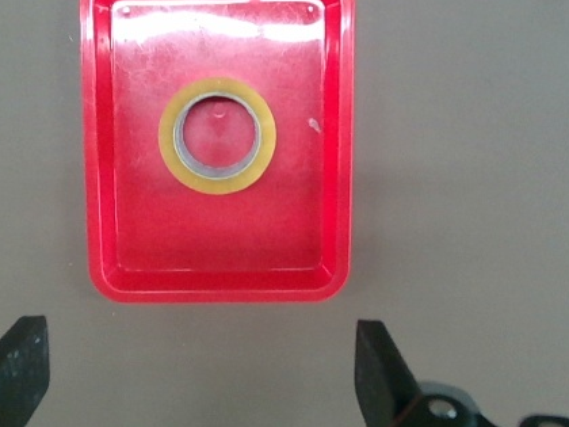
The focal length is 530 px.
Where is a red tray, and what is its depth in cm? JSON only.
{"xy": [218, 68], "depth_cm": 53.6}
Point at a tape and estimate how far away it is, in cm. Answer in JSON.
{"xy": [201, 176], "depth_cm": 49.8}
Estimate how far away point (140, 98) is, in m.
0.539
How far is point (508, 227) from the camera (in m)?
0.556
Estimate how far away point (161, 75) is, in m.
0.537
